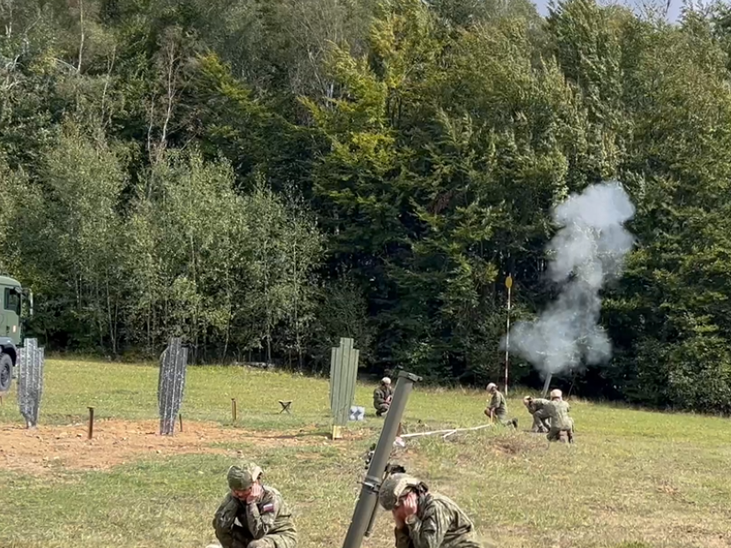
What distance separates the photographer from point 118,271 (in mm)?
43187

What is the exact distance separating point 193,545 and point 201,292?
109 feet

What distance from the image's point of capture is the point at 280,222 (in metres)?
45.5

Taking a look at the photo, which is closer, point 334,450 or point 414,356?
point 334,450

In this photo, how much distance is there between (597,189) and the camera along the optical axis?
42.8 metres

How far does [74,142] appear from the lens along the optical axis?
45.1 meters

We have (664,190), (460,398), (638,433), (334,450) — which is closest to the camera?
(334,450)

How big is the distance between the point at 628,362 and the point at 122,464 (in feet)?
96.0

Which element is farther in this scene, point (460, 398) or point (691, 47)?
point (691, 47)

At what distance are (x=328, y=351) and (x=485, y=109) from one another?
11094mm

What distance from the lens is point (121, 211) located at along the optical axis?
46667 millimetres

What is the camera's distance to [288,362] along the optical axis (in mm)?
45263

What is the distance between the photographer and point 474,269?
143 ft

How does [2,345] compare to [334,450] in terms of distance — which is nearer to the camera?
[334,450]

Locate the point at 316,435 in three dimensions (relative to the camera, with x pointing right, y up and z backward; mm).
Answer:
(-826, -2735, -19913)

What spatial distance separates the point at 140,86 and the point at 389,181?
11995 mm

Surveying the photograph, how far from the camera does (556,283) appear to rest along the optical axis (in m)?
44.6

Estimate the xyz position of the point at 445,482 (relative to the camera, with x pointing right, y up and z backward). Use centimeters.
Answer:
(105, -273, -1542)

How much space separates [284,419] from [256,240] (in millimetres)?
22015

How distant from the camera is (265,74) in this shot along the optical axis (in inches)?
2026

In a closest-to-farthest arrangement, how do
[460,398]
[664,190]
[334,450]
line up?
[334,450]
[460,398]
[664,190]

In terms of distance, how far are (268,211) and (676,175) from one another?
15.2 metres

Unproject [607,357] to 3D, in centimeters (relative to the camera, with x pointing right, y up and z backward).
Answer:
(862, -297, -4205)
